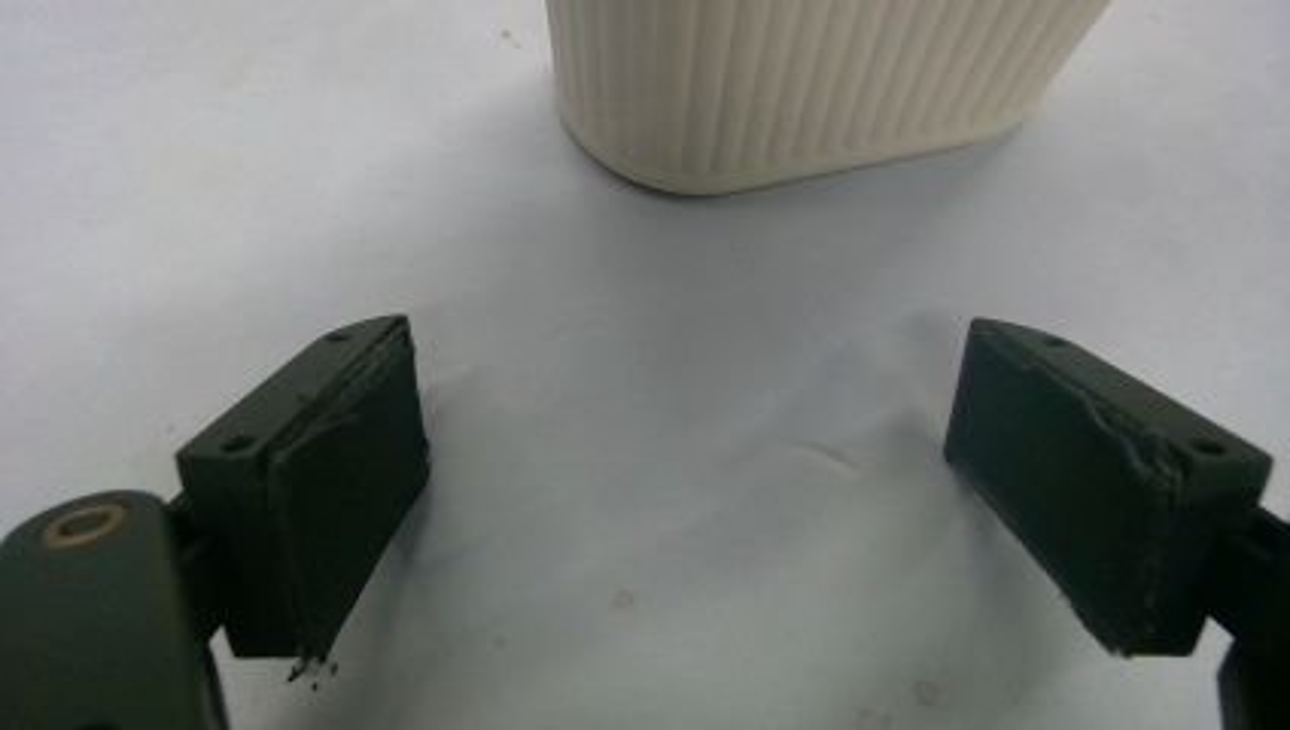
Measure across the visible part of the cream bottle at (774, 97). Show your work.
Actual size ≈ 8.8 cm
Edges: (558, 97), (1038, 97)
Apparent size = 1038 - 558 = 480 px
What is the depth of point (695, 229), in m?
0.118
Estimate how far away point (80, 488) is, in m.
0.096
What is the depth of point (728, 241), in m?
0.117
